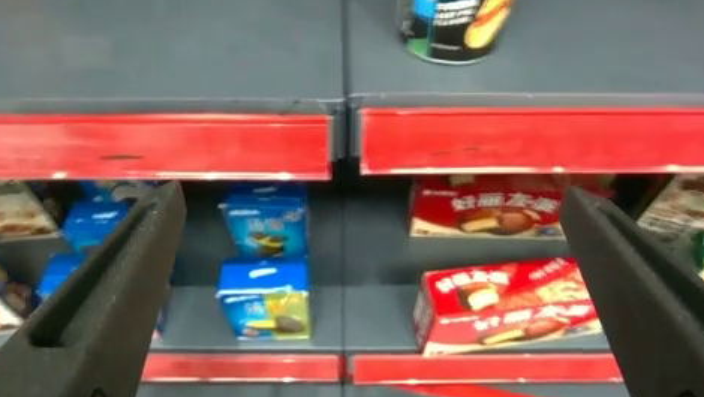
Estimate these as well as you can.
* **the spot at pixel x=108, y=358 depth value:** 79 mm
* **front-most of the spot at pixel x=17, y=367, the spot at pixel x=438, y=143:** the spot at pixel x=17, y=367
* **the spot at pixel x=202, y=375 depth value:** 591 mm
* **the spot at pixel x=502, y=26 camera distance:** 335 mm
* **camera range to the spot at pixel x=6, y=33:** 331 mm
